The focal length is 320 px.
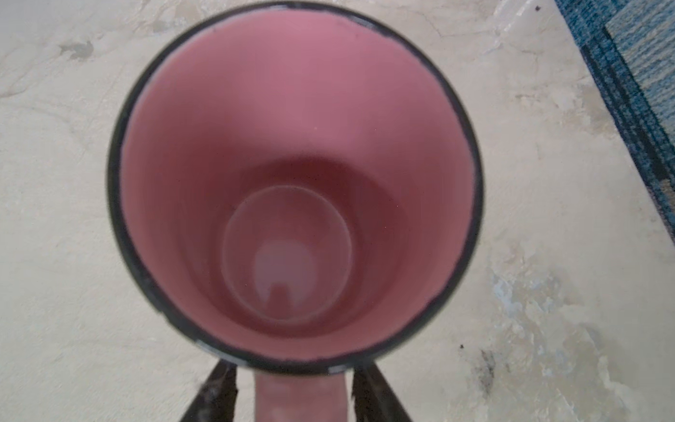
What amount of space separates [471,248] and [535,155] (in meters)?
0.195

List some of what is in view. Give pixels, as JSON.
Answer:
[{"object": "pink mug", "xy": [299, 151]}]

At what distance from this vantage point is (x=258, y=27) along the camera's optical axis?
85mm

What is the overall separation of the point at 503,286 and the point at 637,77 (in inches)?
8.87

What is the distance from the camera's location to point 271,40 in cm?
8.9

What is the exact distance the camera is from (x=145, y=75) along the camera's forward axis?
72 mm

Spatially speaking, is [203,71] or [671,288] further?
[671,288]

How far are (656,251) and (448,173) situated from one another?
0.728 feet

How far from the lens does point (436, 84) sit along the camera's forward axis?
3.37 inches

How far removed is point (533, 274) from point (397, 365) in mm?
97

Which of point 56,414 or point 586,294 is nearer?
point 56,414

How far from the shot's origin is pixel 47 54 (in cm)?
19.2

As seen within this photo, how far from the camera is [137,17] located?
21.2 centimetres

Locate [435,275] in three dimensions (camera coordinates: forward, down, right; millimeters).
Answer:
(76, 13, 21)

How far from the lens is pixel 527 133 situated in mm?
240

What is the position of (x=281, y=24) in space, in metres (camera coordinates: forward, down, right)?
(0.086, -0.048, -0.016)

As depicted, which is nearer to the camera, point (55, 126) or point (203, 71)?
point (203, 71)

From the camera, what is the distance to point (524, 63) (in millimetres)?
259
